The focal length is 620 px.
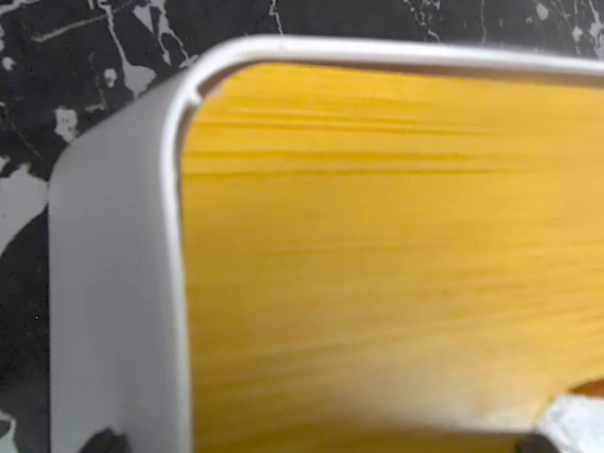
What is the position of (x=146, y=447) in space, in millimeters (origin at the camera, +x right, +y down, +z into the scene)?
(-18, 23, 77)

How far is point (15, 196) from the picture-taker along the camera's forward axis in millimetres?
142

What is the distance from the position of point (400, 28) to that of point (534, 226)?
12.4 cm

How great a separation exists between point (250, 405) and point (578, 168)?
0.194ft

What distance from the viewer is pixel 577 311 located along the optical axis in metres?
0.093

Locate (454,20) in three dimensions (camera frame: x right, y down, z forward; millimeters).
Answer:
(54, -69, 208)

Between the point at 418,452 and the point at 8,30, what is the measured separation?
12.0 cm

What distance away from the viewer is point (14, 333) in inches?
5.68

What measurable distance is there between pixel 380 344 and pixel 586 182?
0.140ft

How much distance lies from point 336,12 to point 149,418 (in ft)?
0.453

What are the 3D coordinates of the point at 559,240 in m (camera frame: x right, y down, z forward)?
(0.038, 0.001, 0.091)

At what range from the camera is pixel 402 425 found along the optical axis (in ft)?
0.261

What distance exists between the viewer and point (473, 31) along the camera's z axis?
0.701 feet

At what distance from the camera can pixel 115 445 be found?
84mm

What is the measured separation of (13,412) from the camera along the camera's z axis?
0.146m

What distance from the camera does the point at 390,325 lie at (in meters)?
0.079

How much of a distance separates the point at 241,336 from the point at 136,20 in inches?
4.22

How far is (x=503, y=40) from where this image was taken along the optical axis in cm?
22.2
